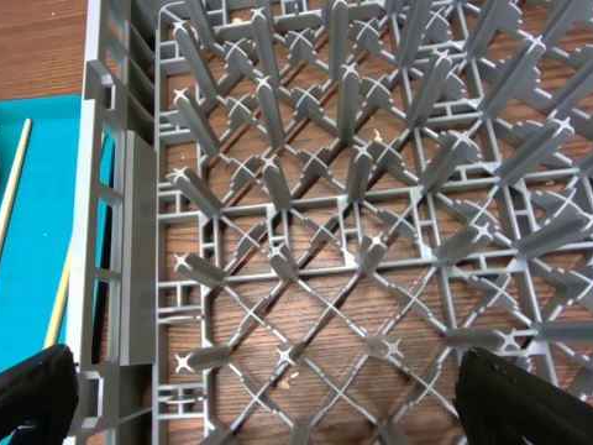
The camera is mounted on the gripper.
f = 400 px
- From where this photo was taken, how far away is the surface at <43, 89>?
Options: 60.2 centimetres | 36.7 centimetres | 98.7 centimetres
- 36.7 centimetres
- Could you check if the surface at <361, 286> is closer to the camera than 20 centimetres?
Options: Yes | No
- No
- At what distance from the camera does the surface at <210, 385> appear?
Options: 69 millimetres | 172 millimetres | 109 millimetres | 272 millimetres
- 272 millimetres
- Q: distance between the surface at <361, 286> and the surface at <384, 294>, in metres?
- 0.017 metres
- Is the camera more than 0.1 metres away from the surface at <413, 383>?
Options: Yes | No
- Yes
